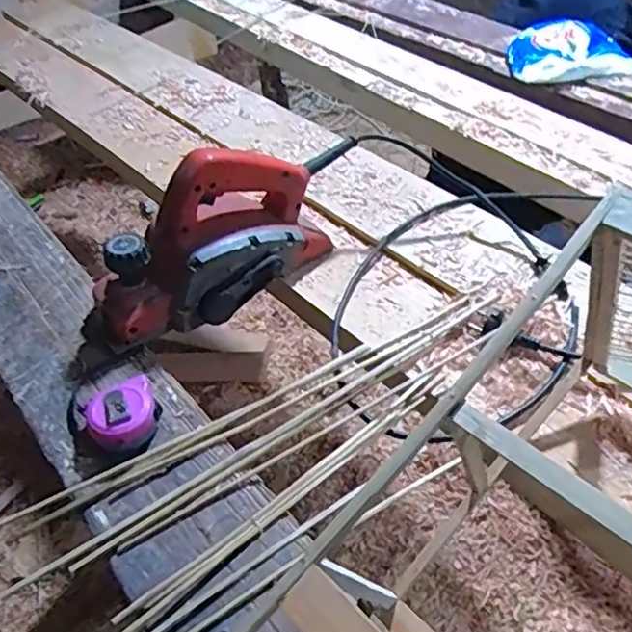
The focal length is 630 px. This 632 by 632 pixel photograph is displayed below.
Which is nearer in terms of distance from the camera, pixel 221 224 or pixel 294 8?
pixel 221 224

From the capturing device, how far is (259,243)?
63.8 centimetres

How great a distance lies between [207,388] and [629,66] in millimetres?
843

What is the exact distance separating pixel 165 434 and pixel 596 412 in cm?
38.3

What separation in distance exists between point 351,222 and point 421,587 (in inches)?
19.37

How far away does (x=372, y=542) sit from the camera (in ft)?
2.87

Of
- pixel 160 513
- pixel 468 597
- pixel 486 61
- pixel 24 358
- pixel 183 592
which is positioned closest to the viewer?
pixel 183 592

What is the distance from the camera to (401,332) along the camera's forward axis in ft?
2.10

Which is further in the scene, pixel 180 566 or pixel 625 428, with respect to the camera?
pixel 625 428

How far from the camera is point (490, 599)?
0.84 meters

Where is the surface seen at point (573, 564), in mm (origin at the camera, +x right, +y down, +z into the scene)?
(364, 351, 891)

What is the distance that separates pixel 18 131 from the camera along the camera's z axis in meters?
2.01

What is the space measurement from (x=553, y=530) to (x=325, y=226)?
543 millimetres

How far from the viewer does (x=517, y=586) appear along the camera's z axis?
2.792 ft

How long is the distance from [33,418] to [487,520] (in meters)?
0.63

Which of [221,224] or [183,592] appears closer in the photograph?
[183,592]

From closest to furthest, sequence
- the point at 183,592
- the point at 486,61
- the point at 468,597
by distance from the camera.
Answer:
the point at 183,592
the point at 468,597
the point at 486,61

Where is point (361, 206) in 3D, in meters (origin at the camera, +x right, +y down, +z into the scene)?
(0.057, -0.137, 0.786)

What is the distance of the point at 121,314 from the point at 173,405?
115mm

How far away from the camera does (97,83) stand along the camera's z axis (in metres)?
1.17

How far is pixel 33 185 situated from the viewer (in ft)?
6.72

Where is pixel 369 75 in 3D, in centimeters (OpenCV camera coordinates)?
(8.8, -39.8, 103.9)

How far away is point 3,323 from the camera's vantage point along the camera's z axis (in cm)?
64.8
